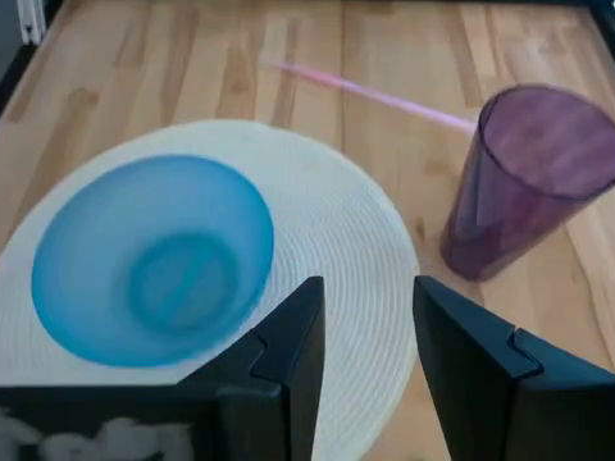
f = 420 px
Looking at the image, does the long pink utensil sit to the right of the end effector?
No
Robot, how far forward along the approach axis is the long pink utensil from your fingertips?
17.0 in
